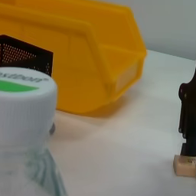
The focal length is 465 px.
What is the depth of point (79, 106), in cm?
55.5
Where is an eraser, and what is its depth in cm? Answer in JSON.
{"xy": [185, 165], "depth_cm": 46.4}
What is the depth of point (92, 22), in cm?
65.0
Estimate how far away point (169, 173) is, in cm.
46.7
